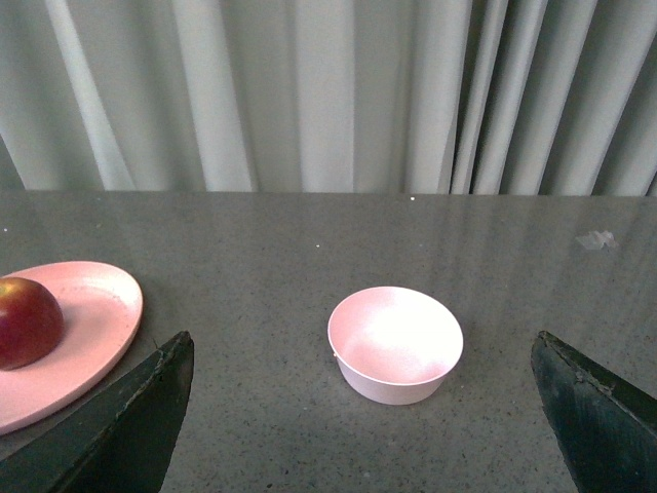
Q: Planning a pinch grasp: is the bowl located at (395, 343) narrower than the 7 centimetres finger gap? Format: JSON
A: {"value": false}
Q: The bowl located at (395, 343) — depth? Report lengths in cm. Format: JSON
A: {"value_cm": 42.6}
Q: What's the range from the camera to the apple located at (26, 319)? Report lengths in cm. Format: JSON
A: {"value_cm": 37.3}
